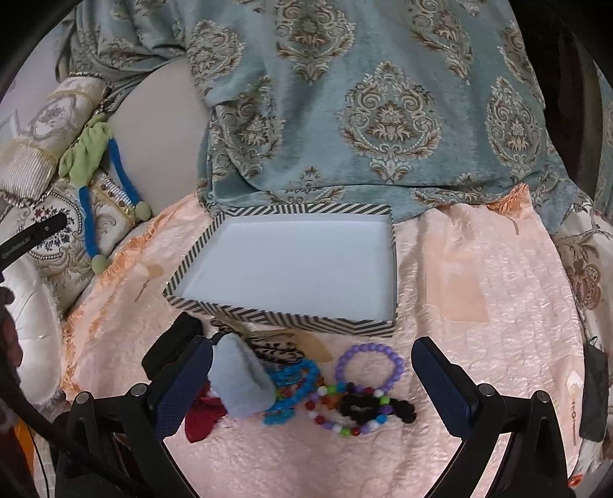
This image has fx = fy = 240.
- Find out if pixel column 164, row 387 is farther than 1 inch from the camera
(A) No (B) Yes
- (B)
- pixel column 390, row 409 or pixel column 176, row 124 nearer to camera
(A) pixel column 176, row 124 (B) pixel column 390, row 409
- (B)
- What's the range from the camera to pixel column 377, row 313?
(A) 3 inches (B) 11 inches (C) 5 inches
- (B)
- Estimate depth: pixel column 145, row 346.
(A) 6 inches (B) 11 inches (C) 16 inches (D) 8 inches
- (B)
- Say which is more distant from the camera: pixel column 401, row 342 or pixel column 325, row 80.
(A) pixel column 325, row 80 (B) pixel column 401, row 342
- (A)
